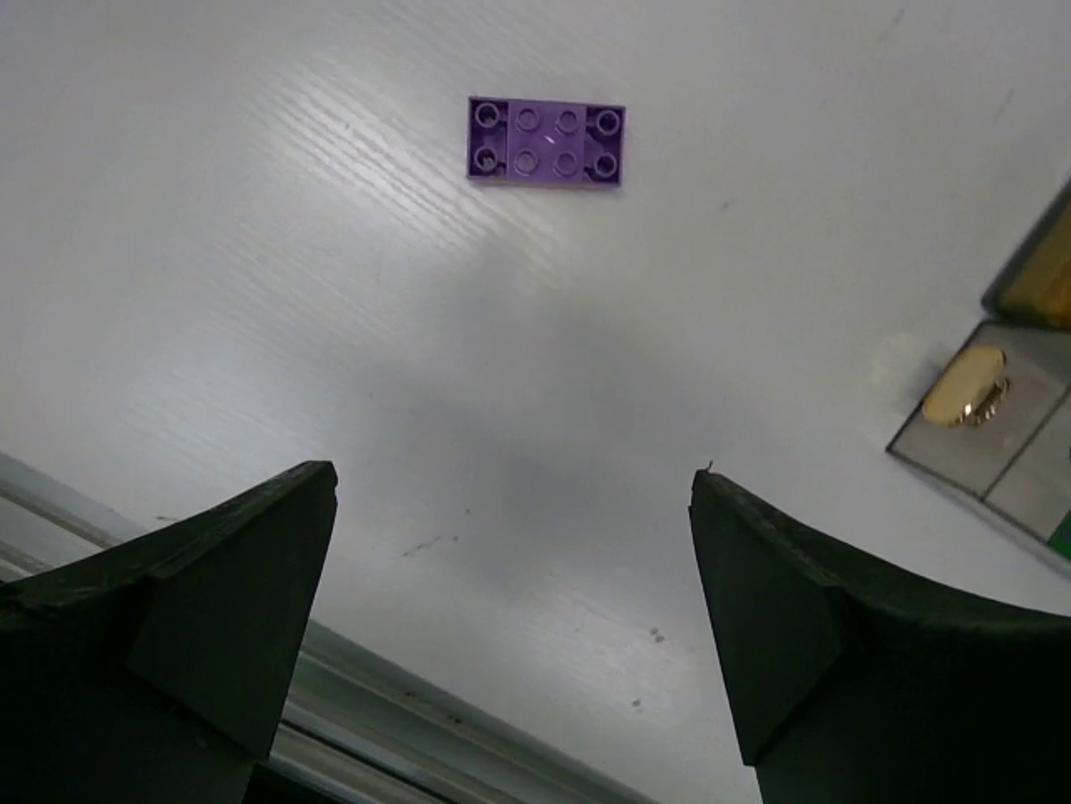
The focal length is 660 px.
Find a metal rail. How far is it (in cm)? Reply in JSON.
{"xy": [420, 737], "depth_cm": 34.7}
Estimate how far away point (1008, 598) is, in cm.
34.7
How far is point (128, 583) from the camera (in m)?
0.079
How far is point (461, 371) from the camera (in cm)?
29.9
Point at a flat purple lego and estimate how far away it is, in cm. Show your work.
Position in the image: (546, 139)
Opposite edges: (467, 139), (622, 148)
Size in pixels = √((622 - 467)² + (148 - 139)²) = 155 px
True size ≈ 6.3 cm
Depth = focal length × true size / size in pixels = 660 × 6.3 / 155 = 26.8 cm
